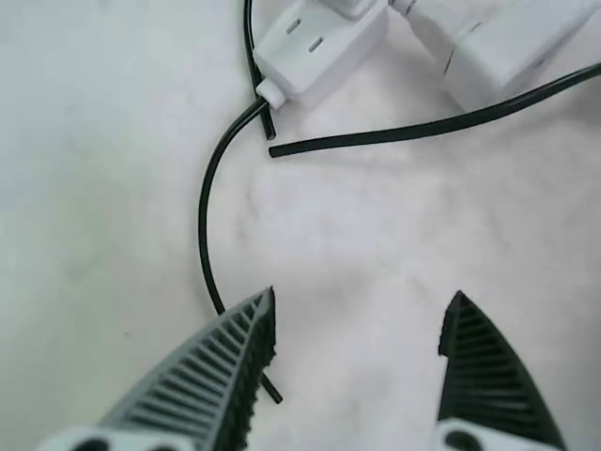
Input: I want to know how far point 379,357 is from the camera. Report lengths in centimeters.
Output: 15.3 centimeters.
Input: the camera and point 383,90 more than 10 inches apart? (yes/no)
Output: No.
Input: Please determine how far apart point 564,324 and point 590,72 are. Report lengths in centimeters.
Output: 8.3 centimeters.
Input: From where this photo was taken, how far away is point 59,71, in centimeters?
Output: 19.3 centimeters.
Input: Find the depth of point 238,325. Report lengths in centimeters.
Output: 10.9 centimeters.
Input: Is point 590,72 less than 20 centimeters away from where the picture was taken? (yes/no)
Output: Yes.
